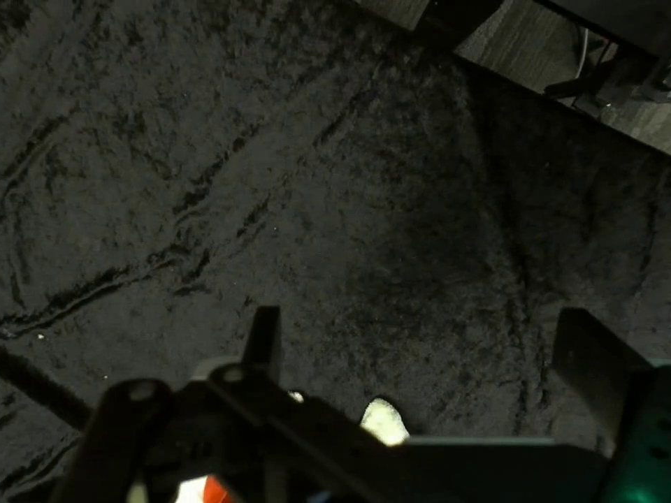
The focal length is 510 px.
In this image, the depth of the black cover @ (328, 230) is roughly forty-six centimetres.
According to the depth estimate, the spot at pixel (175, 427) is eleven centimetres from the camera.
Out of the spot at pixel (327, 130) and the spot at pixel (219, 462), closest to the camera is the spot at pixel (219, 462).
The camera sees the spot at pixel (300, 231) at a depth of forty-six centimetres.
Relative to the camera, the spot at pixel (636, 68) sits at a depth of forty-three centimetres.
